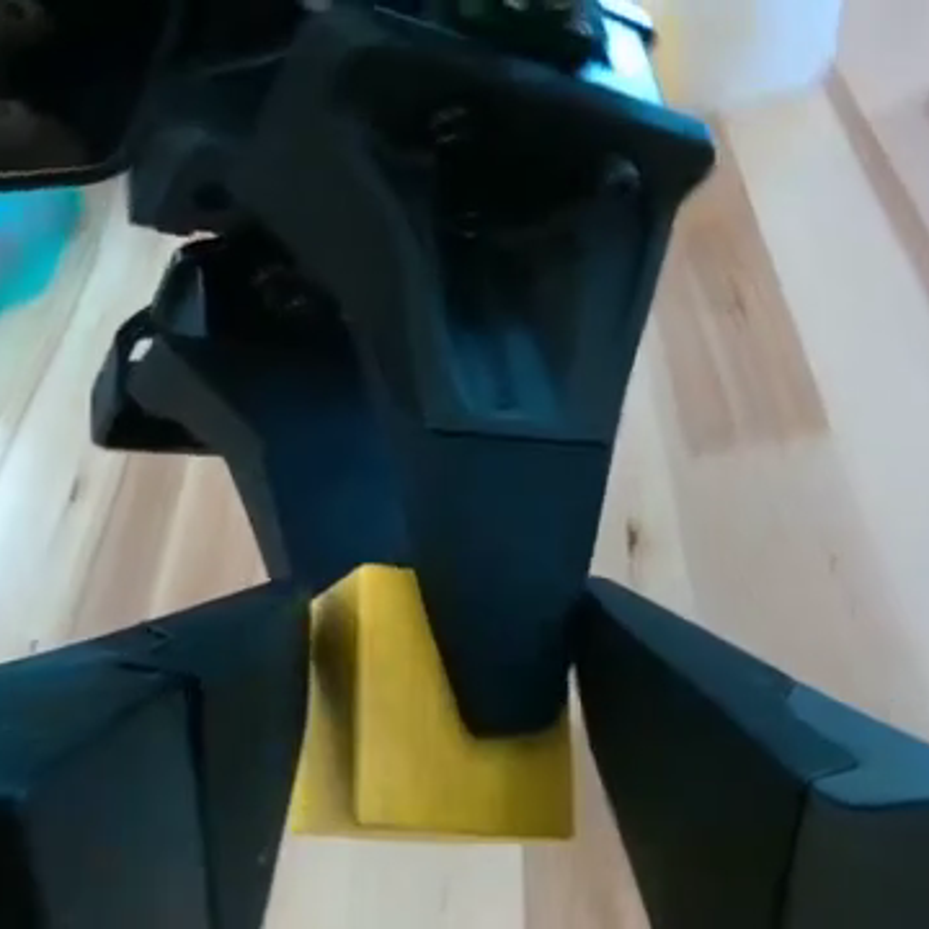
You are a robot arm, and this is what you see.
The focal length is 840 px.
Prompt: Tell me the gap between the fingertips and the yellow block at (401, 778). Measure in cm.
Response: about 2.2cm

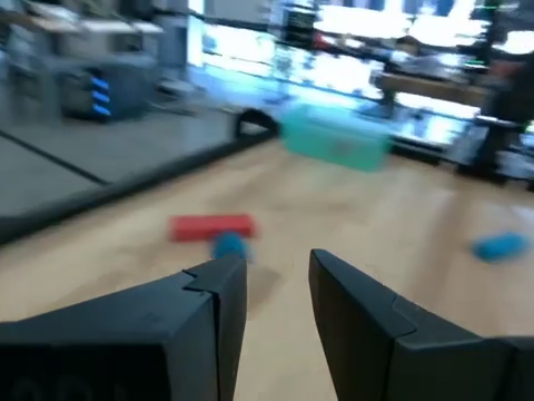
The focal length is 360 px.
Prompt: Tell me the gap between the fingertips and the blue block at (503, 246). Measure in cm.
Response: about 40.9cm

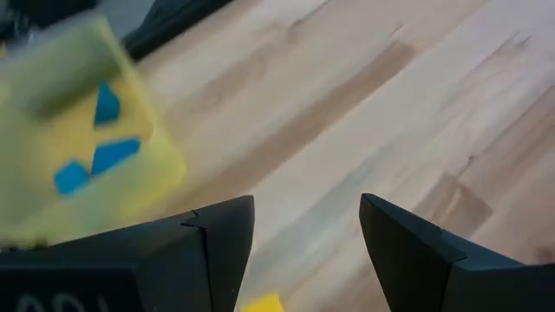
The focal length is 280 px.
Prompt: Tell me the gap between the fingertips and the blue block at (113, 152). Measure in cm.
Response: about 23.5cm

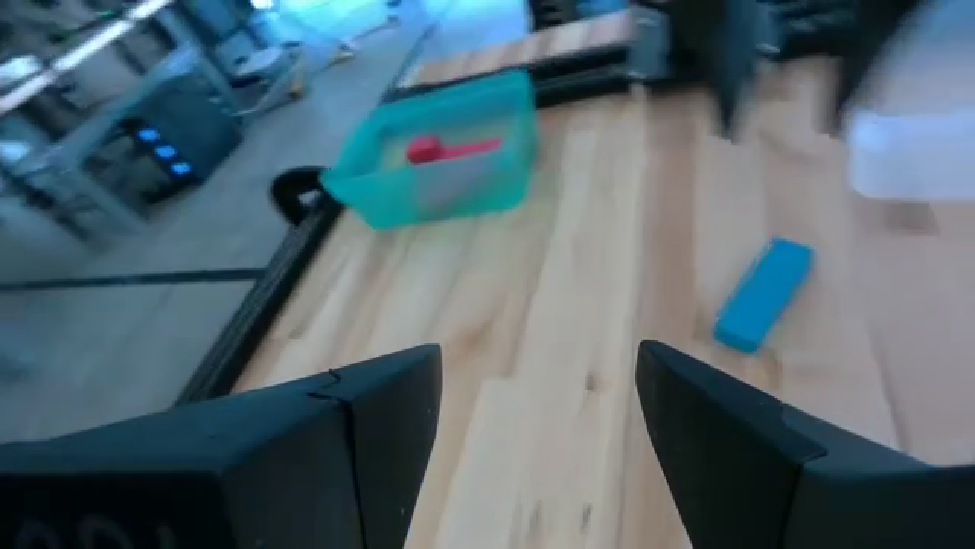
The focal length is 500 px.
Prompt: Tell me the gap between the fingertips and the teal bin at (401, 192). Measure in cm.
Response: about 36.7cm

